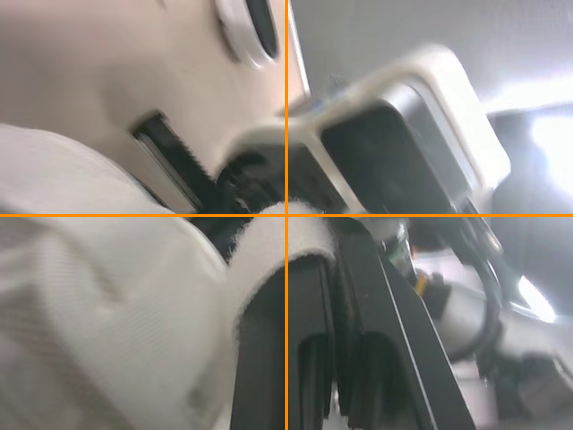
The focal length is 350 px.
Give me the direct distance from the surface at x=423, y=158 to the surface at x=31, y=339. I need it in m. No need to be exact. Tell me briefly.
roughly 0.10 m
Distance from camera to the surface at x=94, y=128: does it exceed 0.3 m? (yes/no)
No
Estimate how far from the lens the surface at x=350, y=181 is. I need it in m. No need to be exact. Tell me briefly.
Somewhere near 0.12 m.
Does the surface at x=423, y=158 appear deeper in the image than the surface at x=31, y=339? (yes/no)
Yes
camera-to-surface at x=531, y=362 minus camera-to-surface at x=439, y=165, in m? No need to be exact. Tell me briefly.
It's 0.15 m deeper.
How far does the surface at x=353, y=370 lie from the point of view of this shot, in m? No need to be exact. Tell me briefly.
Its depth is about 0.06 m.
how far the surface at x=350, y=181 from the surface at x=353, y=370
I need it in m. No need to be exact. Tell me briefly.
Looks like 0.07 m.
